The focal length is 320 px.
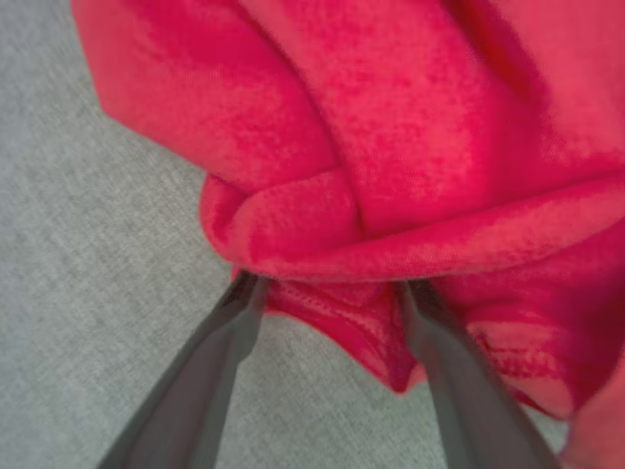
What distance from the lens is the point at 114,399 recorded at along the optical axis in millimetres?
106

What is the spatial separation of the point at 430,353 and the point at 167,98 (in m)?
0.09

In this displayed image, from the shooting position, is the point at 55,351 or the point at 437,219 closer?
the point at 437,219

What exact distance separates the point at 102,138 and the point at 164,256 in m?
0.04

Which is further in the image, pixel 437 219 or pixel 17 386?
pixel 17 386

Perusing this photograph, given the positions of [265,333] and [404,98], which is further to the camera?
[265,333]

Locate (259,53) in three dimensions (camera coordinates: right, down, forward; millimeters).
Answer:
(-13, -45, 80)

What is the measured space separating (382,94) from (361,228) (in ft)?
0.11

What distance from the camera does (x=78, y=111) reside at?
98 millimetres

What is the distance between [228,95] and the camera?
7.6 cm

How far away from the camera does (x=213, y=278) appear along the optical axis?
97 mm

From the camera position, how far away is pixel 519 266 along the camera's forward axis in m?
0.08

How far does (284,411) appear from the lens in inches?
3.88

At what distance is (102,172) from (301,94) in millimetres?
67

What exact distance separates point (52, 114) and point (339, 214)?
96mm

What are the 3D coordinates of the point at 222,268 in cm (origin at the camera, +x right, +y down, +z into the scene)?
(-2.7, 1.0, 9.7)

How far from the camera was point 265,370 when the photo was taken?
0.10 metres

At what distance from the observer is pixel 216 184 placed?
0.09m

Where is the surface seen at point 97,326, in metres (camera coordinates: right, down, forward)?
(-0.069, 0.030, 0.104)

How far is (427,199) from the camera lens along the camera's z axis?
74 millimetres

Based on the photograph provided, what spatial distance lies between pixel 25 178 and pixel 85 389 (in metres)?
0.07
